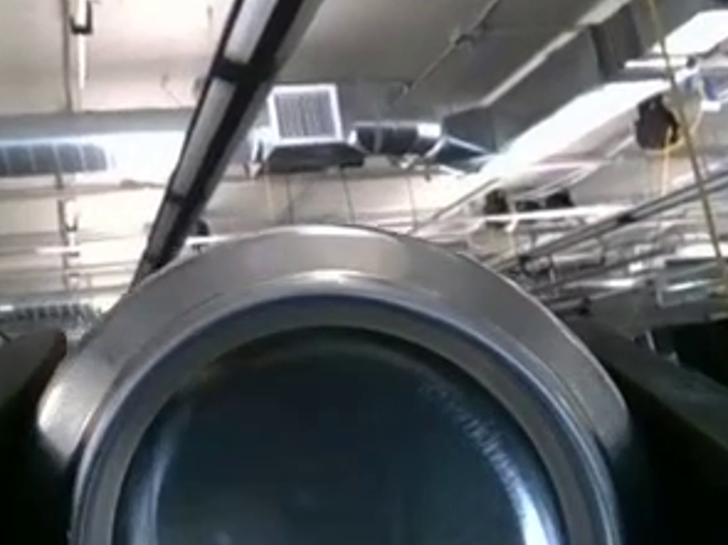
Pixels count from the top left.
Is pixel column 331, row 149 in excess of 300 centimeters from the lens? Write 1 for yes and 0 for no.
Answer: 1
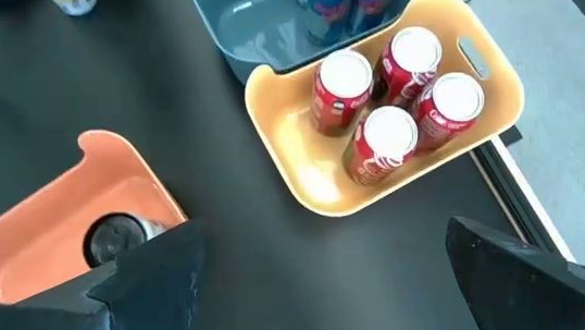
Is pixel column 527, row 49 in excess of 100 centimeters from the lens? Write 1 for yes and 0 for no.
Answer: 1
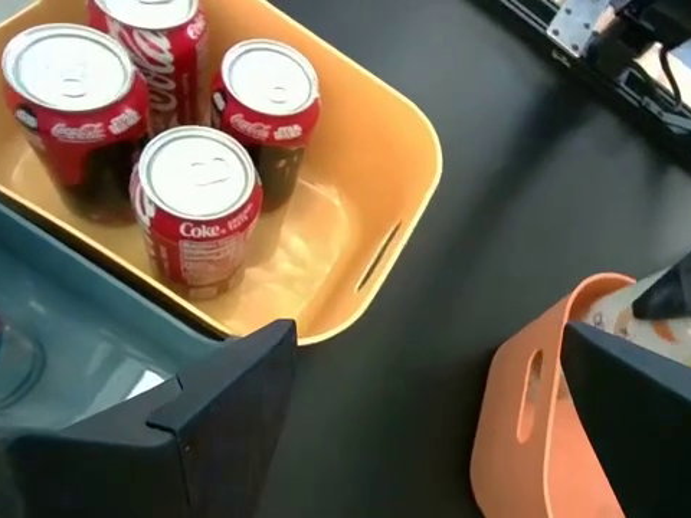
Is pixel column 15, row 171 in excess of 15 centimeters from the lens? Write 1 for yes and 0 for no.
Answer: 1
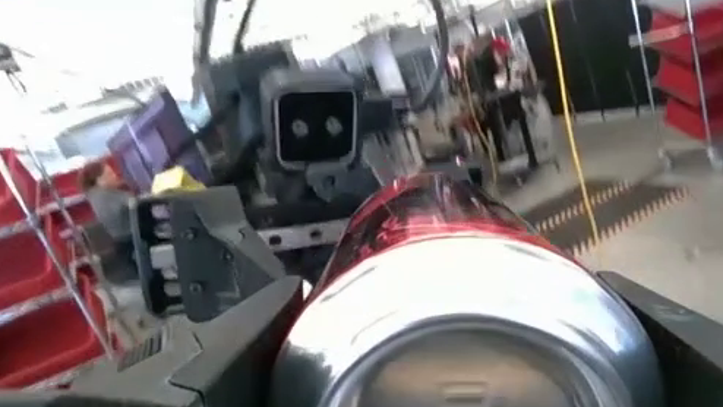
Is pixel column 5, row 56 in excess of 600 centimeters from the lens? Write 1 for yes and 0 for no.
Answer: 0
